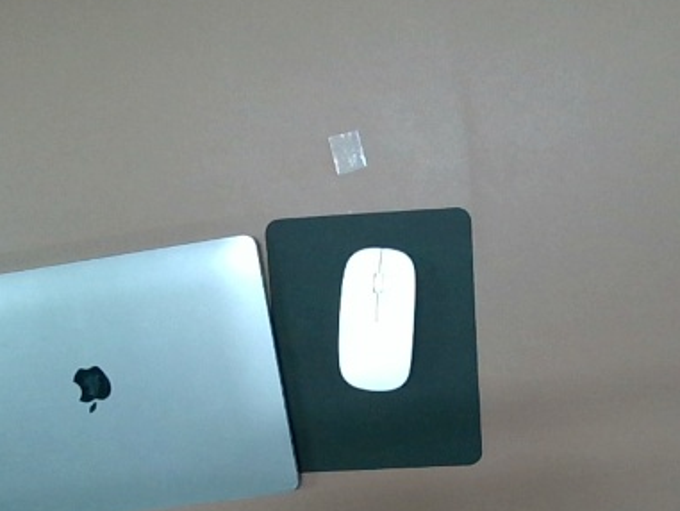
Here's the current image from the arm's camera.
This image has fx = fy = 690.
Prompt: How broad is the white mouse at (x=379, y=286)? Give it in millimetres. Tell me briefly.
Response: Looks like 57 millimeters.

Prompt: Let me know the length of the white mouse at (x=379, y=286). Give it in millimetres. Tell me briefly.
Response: It measures roughly 112 millimeters.

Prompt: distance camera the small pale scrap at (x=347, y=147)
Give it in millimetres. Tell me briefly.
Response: 536 millimeters, roughly.

